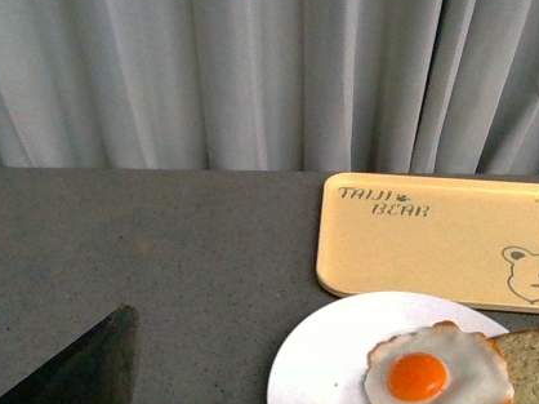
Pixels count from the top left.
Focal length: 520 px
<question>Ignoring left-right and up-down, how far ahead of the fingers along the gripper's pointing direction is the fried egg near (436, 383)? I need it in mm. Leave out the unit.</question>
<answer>167</answer>
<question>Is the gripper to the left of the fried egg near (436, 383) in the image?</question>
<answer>Yes.</answer>
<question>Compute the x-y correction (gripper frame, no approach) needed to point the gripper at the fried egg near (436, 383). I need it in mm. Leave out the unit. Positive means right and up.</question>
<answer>[85, -202]</answer>
